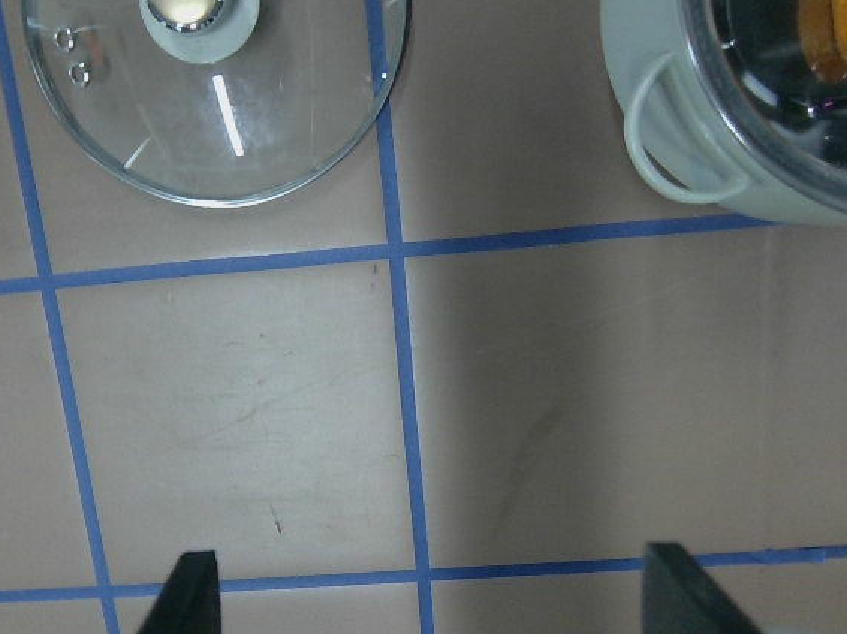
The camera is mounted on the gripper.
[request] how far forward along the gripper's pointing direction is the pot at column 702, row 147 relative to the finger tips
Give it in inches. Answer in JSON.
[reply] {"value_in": 7.4}
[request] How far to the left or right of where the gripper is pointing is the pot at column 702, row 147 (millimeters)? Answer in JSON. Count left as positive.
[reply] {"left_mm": -144}
